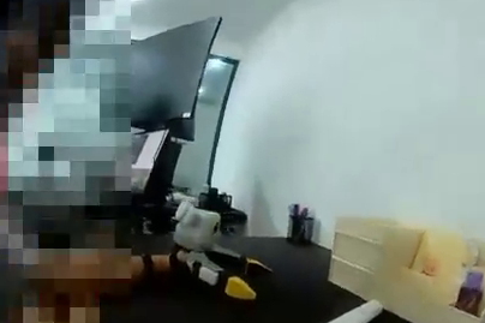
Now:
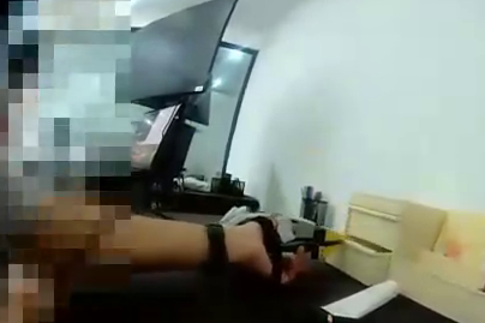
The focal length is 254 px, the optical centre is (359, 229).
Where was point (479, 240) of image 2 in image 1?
[454, 256]
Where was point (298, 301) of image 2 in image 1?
out of view
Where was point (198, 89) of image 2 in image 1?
[186, 115]
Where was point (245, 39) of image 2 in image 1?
[225, 48]
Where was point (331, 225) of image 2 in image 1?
[318, 240]
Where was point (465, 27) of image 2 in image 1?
[442, 46]
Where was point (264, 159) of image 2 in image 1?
[249, 172]
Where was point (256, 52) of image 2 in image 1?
[237, 62]
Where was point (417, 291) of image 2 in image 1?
[399, 306]
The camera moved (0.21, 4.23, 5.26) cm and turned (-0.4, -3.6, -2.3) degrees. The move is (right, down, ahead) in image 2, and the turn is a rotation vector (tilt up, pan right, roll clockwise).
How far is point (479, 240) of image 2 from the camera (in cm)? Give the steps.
Same point in image 1: (454, 256)
Lens distortion: too large to triangulate
Depth ~ 41.4 cm
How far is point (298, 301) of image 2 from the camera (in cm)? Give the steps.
Same point in image 1: out of view, so can't triangulate
Depth ~ 30.3 cm
